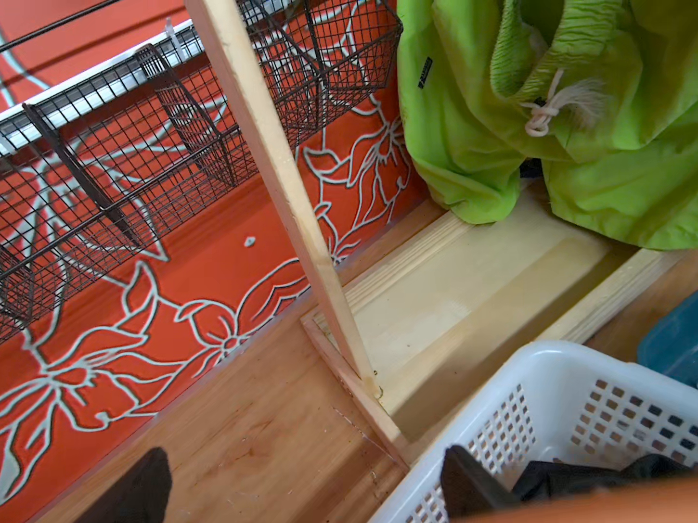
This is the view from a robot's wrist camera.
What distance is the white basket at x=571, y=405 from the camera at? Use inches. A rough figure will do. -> 11 inches
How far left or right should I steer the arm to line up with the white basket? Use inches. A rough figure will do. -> Right: 9 inches
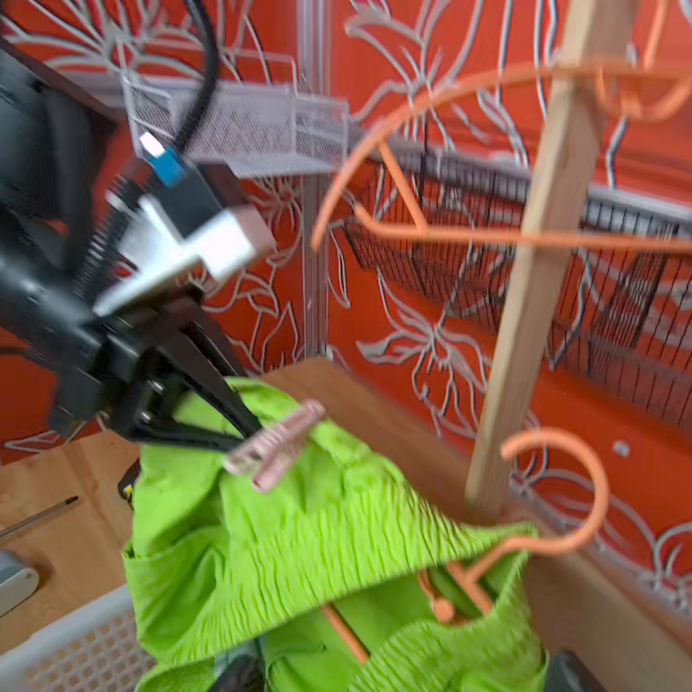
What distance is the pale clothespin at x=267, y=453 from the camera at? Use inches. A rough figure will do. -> 10 inches
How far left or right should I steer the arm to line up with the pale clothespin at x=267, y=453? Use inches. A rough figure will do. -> Left: 3 inches
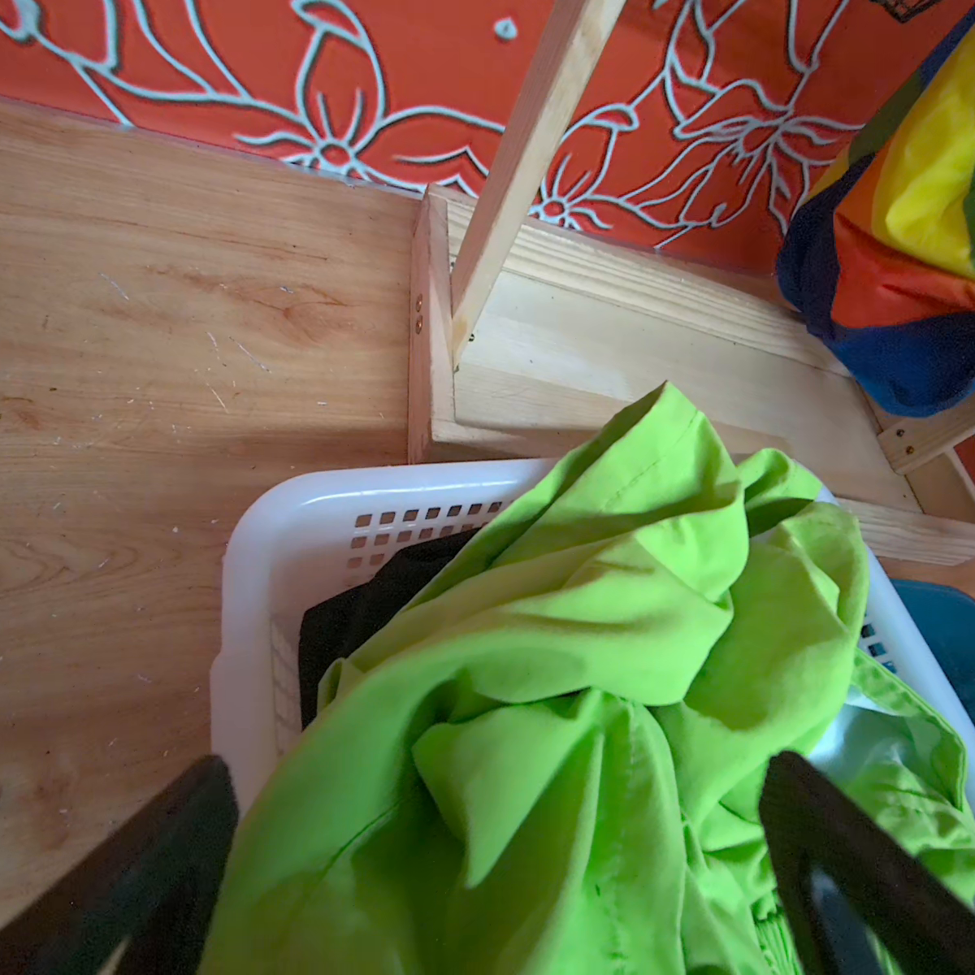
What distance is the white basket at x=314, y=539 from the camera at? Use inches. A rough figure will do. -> 9 inches
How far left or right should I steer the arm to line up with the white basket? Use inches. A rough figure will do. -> Left: 3 inches
